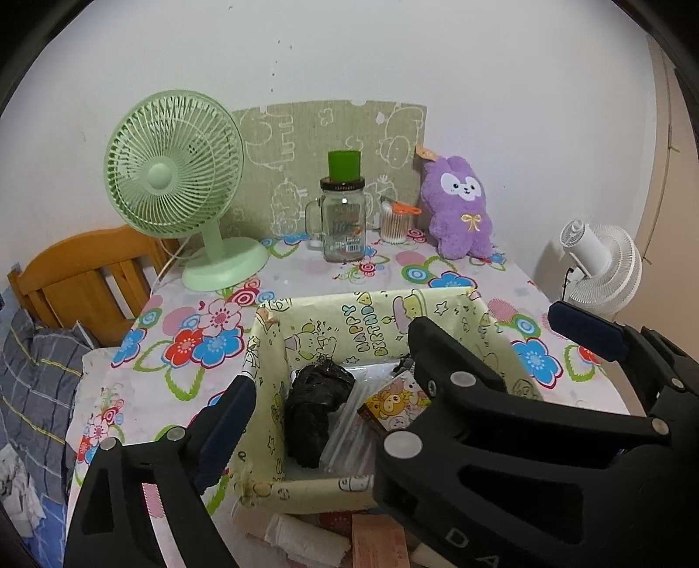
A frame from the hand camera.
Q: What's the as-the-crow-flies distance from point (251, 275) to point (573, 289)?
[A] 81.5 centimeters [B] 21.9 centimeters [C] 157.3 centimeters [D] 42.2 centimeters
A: [A] 81.5 centimeters
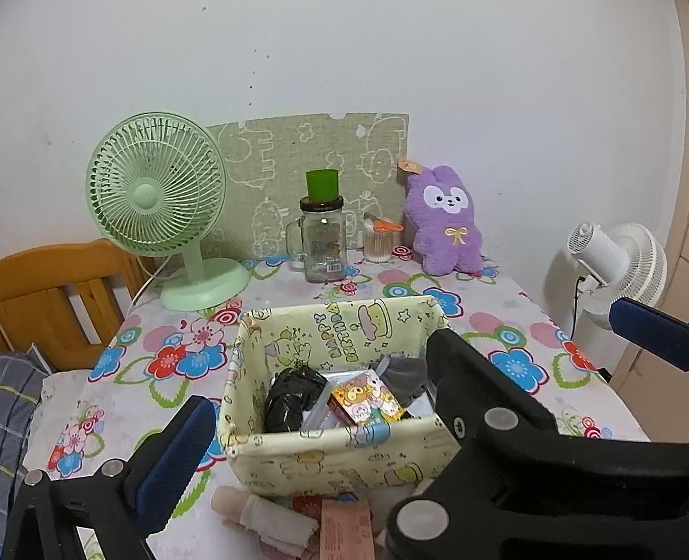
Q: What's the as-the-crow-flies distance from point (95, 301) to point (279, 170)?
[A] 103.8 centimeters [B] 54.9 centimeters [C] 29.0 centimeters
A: [B] 54.9 centimeters
